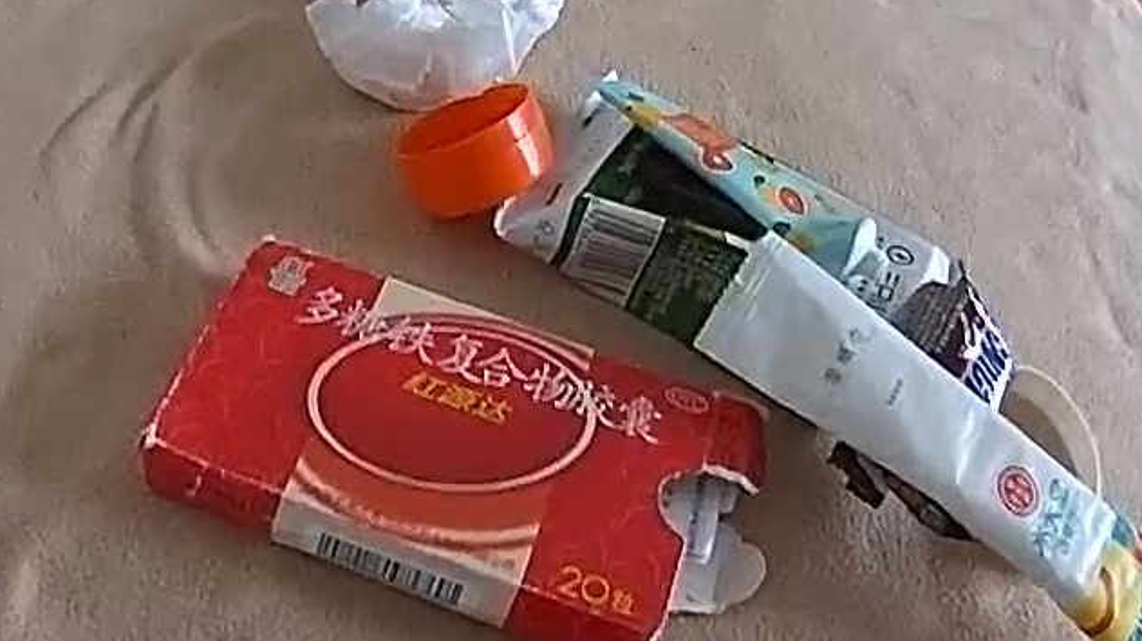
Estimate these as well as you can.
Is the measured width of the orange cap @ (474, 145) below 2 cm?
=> nope
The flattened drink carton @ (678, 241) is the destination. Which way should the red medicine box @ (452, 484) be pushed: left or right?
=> right
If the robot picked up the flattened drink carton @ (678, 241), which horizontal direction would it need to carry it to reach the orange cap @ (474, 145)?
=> left
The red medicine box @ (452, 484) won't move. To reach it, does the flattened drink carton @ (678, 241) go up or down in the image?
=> down
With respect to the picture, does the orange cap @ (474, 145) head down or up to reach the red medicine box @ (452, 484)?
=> down
